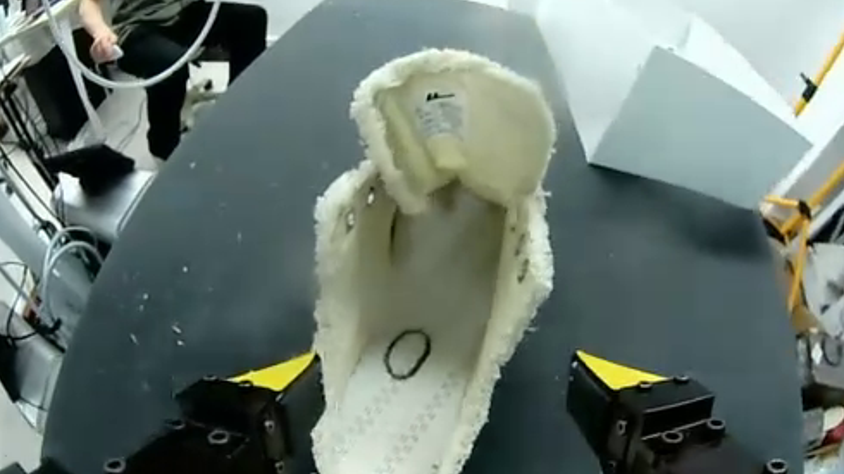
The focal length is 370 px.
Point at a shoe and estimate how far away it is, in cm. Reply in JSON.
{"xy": [403, 254], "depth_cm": 21.1}
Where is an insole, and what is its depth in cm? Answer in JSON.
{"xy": [397, 421], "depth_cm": 16.5}
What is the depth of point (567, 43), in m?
0.419
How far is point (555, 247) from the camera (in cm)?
27.2
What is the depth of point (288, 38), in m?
0.388
